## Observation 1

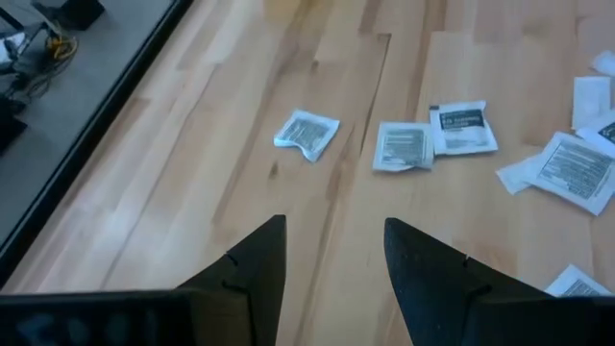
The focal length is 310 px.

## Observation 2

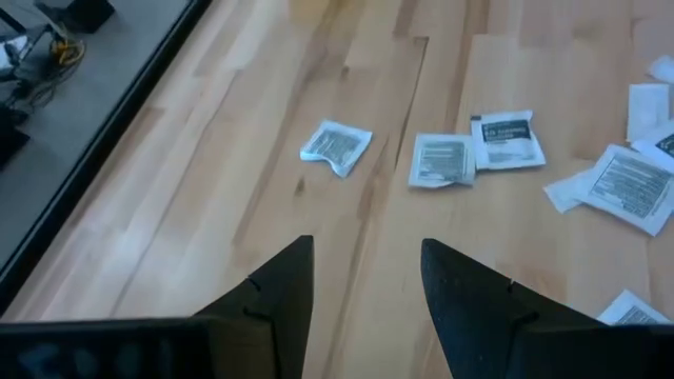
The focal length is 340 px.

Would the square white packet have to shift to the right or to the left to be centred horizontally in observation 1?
Left

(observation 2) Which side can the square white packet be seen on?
Right

